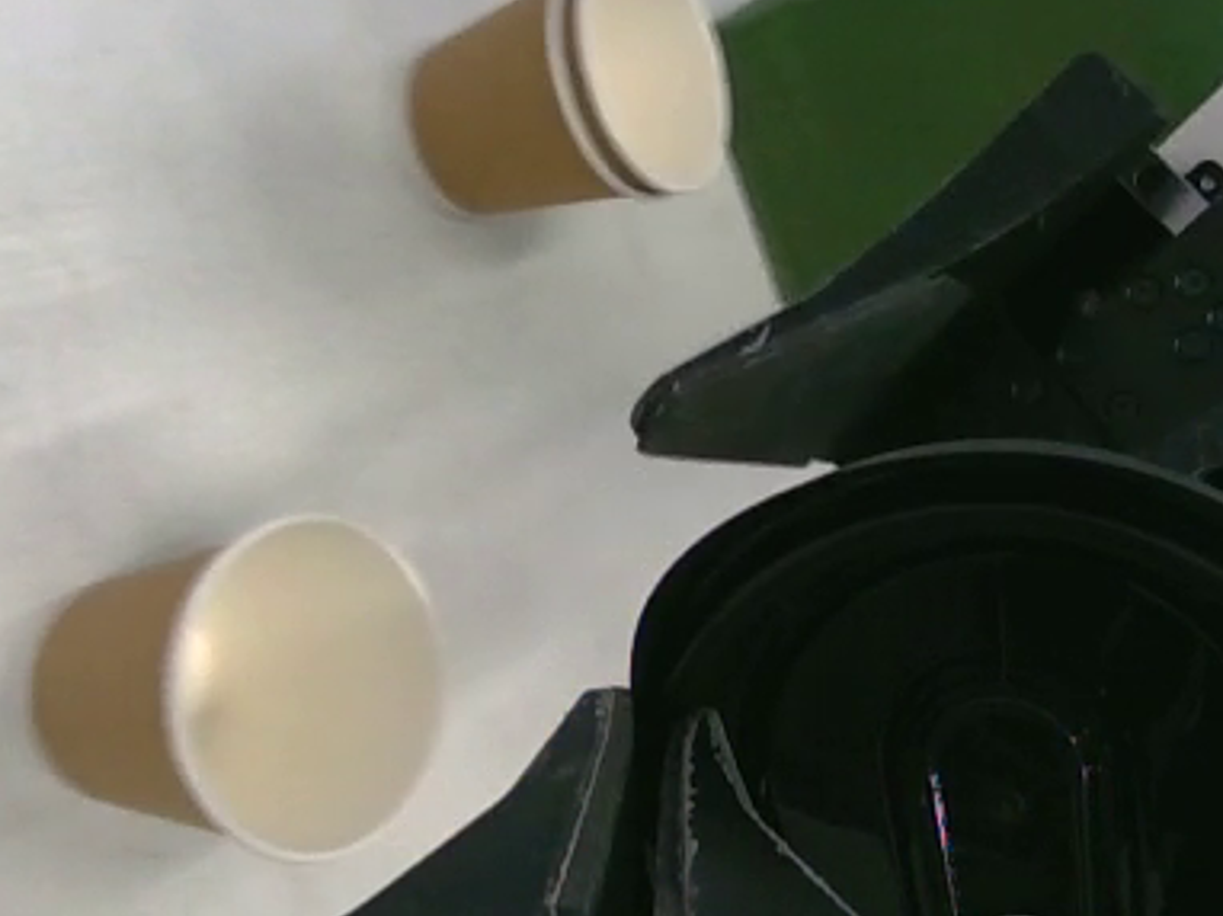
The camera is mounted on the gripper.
<question>For my lab report, what is the width of the small tan paper cup near x=244, y=690, in inches?</question>
<answer>4 in</answer>
<question>What is the depth value of the small tan paper cup near x=244, y=690, in inches?</question>
<answer>14 in</answer>
